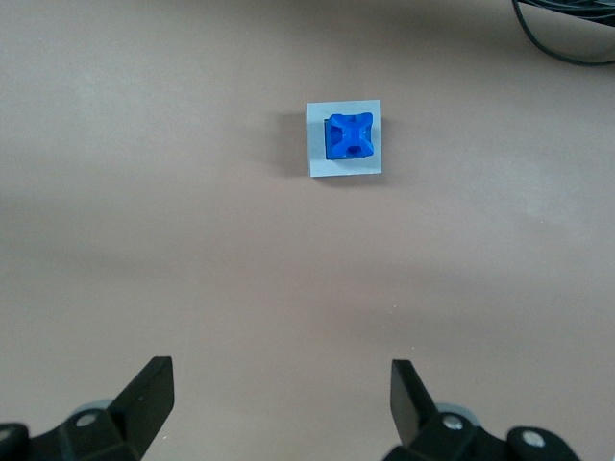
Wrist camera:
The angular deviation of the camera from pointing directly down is 9 deg.
